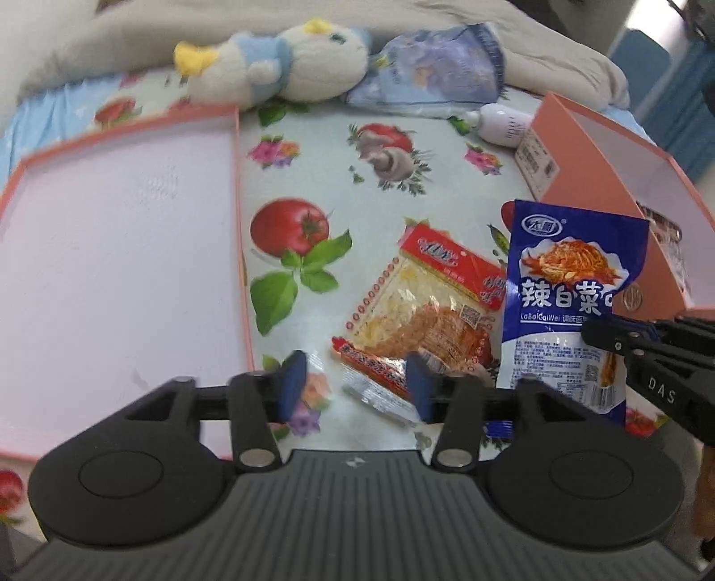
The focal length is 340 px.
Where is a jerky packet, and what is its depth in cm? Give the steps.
Pixel: (433, 303)
Edge pixels: (371, 286), (492, 357)
Span in pixels = √((492 - 371)² + (357 - 286)²) = 140 px
Physical span ≈ 11.3 cm
Depth = focal length × physical span / span in pixels = 340 × 11.3 / 140 = 27.4 cm
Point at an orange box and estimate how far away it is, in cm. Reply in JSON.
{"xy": [577, 158], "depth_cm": 28.6}
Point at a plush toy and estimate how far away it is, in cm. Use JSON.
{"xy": [318, 59], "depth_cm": 32.2}
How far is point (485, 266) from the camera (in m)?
0.290
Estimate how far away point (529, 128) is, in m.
0.366
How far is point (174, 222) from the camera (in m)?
0.264
